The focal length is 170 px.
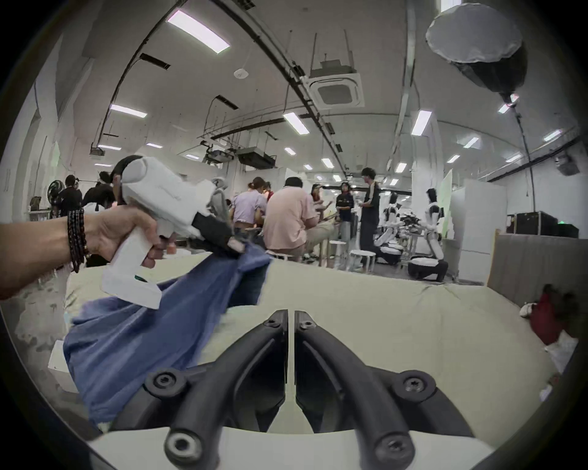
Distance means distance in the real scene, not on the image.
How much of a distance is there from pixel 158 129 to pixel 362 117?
7830mm

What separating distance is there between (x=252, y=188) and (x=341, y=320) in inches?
72.75

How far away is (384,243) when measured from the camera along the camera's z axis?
3.728m

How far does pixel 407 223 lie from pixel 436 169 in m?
3.411

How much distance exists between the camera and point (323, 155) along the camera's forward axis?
23.773ft

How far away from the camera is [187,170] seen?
19.226 ft

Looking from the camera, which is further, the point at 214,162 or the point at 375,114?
the point at 214,162

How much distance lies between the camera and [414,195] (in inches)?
184.11

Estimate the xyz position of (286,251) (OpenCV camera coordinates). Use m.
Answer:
(-0.065, 0.136, 1.478)

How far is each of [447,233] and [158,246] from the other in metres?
3.847

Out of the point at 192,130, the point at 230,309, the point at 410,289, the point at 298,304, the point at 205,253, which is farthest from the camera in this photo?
the point at 192,130

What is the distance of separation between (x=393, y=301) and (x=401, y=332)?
23.1cm

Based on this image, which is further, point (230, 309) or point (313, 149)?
point (313, 149)

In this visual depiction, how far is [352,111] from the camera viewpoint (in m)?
4.911

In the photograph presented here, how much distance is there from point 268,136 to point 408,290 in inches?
306.21

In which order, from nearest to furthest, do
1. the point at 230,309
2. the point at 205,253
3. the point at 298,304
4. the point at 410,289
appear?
the point at 230,309 → the point at 298,304 → the point at 410,289 → the point at 205,253

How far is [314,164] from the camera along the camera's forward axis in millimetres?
7565

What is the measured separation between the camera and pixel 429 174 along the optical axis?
4325 mm

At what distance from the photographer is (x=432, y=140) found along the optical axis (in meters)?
4.062

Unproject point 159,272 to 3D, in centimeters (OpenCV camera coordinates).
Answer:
(-62.1, 17.2, 64.2)

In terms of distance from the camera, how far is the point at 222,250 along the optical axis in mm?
278

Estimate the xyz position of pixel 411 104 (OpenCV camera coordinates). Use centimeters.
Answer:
(369.4, -408.7, 360.0)

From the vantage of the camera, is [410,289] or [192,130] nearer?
[410,289]
